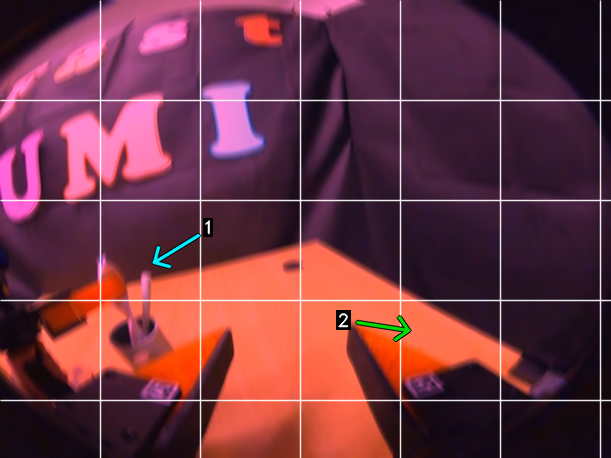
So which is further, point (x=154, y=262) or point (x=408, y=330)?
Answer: point (x=154, y=262)
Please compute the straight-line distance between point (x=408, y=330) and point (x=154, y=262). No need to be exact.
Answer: 68 cm
